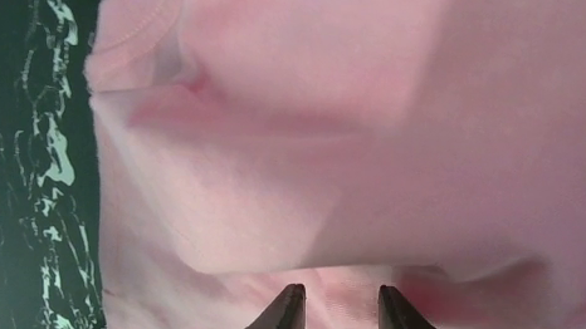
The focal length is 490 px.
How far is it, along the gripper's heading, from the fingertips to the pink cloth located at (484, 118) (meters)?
Around 0.020 meters forward.

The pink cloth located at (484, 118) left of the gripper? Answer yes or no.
no

